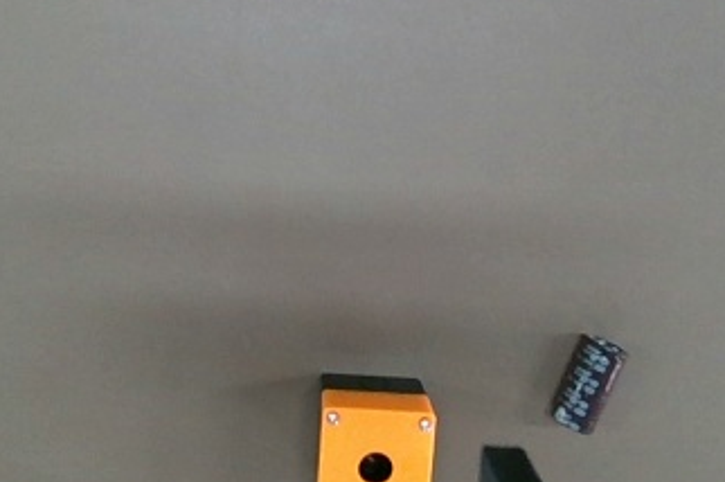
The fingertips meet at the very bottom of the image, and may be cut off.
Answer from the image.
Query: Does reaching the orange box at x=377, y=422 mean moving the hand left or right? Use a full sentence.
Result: To center on the orange box at x=377, y=422, the arm must translate right.
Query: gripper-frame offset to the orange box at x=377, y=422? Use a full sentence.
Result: Measured from the fingertips in the gripper's own frame, the orange box at x=377, y=422 lies 0.070 metres right, 0.159 metres down and 0.376 metres forward.
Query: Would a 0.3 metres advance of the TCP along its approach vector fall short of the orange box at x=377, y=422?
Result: Yep.
